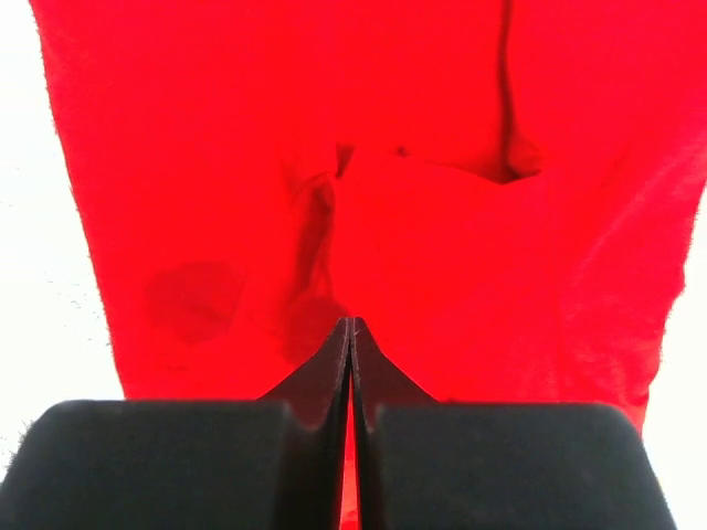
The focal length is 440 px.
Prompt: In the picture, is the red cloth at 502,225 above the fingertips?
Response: yes

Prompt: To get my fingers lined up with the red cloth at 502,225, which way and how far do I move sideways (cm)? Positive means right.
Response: 5.4

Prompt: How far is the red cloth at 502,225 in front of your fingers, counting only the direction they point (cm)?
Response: 3.1

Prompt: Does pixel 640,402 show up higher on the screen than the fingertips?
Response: no

